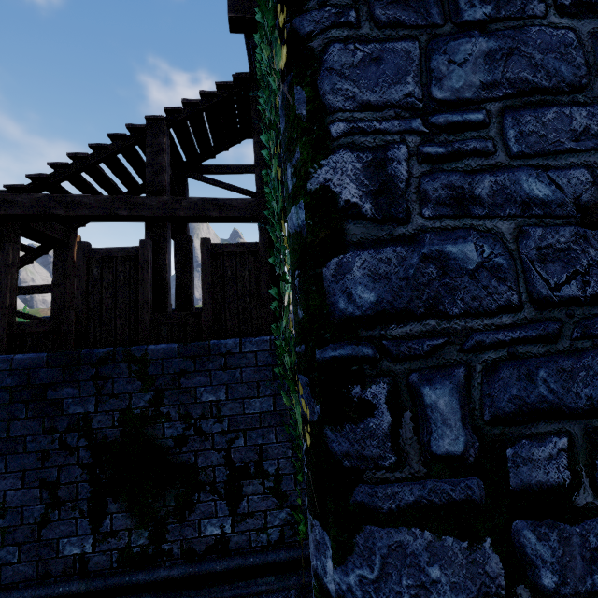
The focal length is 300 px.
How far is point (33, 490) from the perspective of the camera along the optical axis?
3344mm

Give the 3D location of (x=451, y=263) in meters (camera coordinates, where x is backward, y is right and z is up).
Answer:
(-1.87, 0.96, 0.23)

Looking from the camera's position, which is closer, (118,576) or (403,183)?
(403,183)

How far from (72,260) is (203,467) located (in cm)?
579

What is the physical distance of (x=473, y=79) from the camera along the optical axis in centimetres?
206

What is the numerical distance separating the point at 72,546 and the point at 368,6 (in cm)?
580

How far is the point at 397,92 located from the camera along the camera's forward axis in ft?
6.70

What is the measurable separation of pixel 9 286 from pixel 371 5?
5.73 metres

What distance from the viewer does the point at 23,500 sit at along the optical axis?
3.32m

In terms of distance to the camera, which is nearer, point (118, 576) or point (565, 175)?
point (565, 175)

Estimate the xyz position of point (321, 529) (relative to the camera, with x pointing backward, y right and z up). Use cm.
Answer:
(-184, 14, -142)

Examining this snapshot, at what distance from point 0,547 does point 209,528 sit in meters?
2.21

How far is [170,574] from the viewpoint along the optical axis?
330cm

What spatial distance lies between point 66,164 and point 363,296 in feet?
20.5

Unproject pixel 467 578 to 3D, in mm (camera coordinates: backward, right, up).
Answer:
(-1618, 913, -1515)

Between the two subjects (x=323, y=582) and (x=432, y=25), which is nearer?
(x=323, y=582)

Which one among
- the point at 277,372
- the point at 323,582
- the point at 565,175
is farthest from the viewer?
the point at 277,372

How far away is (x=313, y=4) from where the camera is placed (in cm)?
218

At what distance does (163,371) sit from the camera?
3.67 m

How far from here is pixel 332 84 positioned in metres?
2.06

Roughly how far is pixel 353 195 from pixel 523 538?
7.21 feet

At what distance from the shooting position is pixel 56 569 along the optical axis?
3254 millimetres

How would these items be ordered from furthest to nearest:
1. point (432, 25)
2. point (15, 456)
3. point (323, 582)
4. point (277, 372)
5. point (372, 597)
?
point (15, 456) > point (277, 372) > point (432, 25) > point (323, 582) > point (372, 597)
